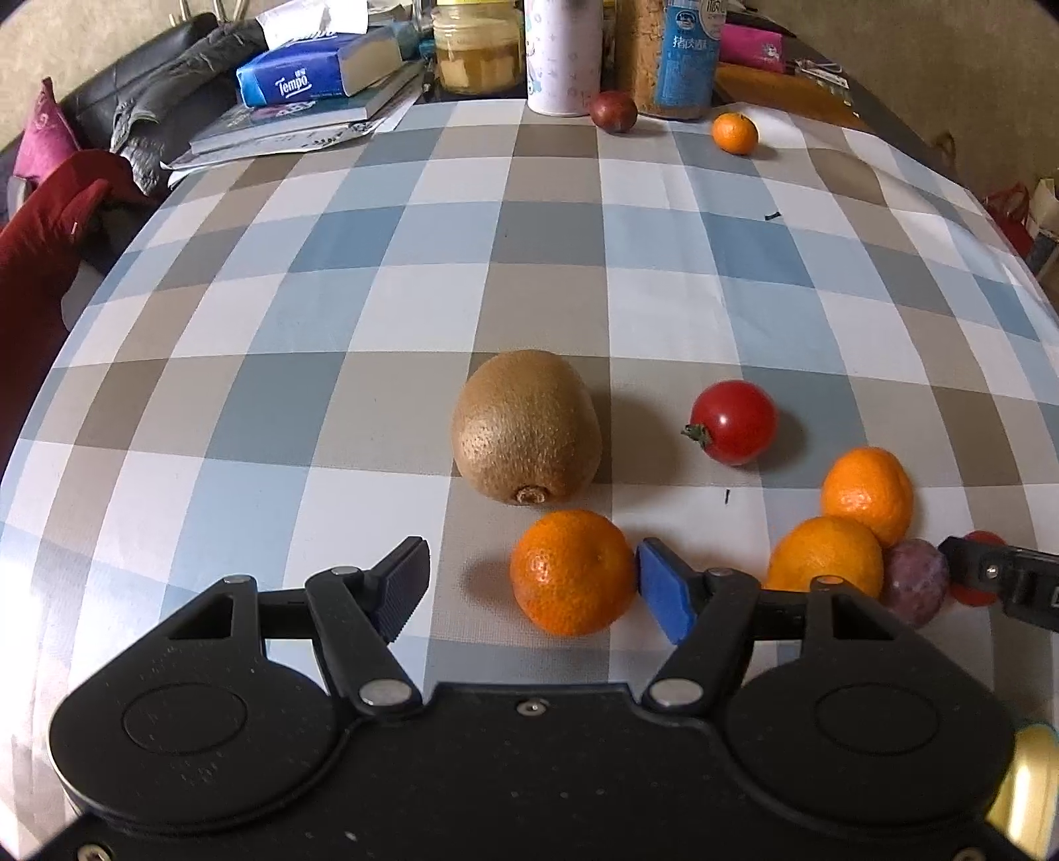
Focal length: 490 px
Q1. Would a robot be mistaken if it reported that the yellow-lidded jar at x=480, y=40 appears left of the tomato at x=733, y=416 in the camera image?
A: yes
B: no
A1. B

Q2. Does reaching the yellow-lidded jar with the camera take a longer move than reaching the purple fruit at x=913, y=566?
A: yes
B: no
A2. A

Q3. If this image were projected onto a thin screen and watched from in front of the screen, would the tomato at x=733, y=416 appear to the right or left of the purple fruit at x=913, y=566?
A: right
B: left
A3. B

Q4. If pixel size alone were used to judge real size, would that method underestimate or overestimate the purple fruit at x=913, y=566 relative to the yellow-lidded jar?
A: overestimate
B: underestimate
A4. A

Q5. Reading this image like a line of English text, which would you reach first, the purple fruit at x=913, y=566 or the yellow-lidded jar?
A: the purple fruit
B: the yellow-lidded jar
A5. B

